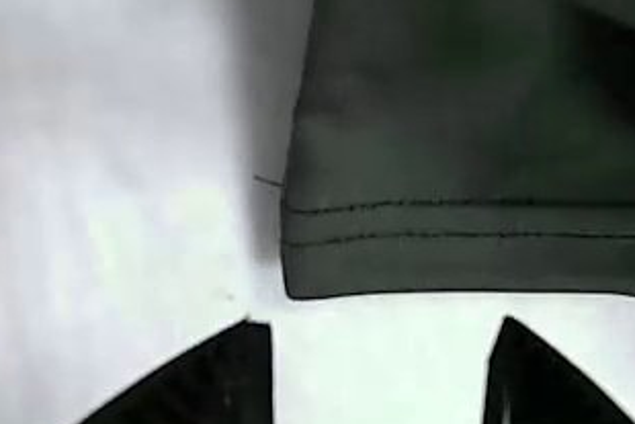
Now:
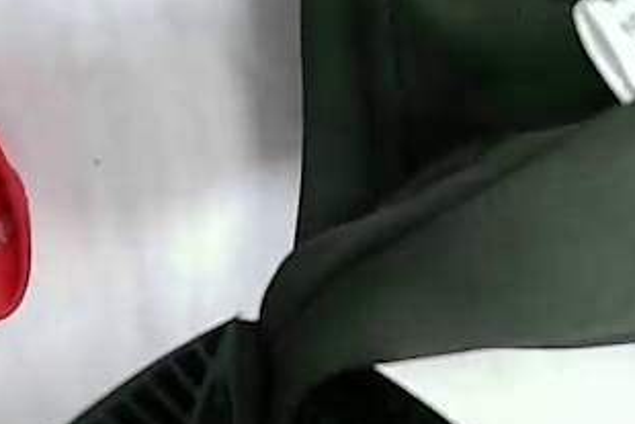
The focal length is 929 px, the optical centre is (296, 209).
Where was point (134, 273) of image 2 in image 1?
[22, 369]
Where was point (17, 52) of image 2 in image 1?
out of view
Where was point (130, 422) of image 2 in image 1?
on the gripper
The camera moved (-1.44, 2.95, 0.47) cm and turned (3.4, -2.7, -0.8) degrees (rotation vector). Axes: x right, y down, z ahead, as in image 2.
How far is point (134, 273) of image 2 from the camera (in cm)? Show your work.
Match in image 1: (22, 369)
Lens distortion: small
Corrected for the turn = (22, 369) rotated by (-3.4, 2.7, 0.8) degrees = (63, 420)
Shift in y = 420 − 273 = 147 px
Pixels from centre = 420 − 209 = 211 px
Depth = (focal length × move down − pixels from centre × move ahead) / shift = (929 × 2.95 − 211 × 0.47) / 147 = (2740.55 − 99.17) / 147 = 2641.38 / 147 = 18.0 cm
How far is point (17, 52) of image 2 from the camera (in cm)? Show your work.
Match in image 1: out of view, so can't triangulate
Depth ≈ 17.0 cm
